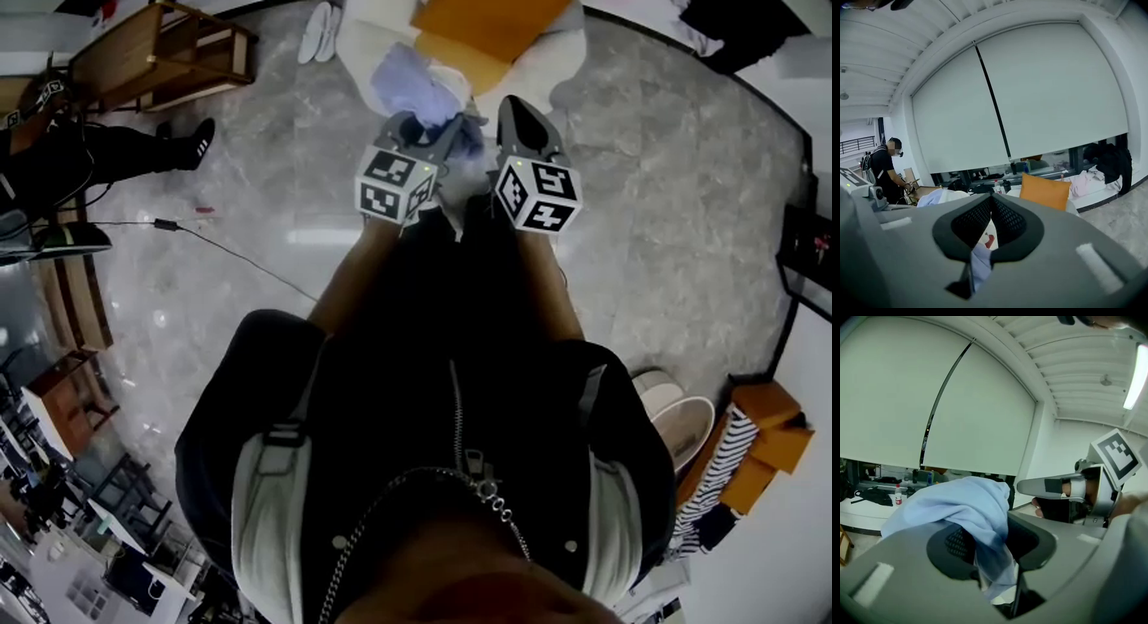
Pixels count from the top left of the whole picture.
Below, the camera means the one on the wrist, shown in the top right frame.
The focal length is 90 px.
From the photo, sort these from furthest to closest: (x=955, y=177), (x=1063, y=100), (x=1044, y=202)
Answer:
(x=955, y=177) → (x=1063, y=100) → (x=1044, y=202)

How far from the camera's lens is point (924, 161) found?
1614mm

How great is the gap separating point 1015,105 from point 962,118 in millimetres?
686

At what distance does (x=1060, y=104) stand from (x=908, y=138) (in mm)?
2449

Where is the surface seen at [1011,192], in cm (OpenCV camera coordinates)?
(16.2, 36.1, 81.8)

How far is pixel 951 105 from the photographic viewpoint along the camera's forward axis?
3.667 feet

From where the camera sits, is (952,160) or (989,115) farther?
(952,160)

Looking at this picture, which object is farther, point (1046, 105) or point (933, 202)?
point (1046, 105)

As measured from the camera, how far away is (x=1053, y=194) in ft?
1.786

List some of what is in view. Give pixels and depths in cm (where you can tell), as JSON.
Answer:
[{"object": "person", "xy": [889, 171]}, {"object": "cloth", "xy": [979, 262]}, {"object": "orange cushion", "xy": [1044, 191], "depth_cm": 58.3}]

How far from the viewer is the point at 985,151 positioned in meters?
1.111

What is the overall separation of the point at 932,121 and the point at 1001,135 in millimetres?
1201

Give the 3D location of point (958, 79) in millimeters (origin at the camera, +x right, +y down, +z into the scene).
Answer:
(-480, -1024, 994)

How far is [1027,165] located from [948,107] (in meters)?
1.459

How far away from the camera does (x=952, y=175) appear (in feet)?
7.719

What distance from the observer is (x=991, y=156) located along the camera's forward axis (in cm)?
109.6

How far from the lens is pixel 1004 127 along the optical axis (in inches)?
38.34

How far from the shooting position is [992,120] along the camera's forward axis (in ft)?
3.263
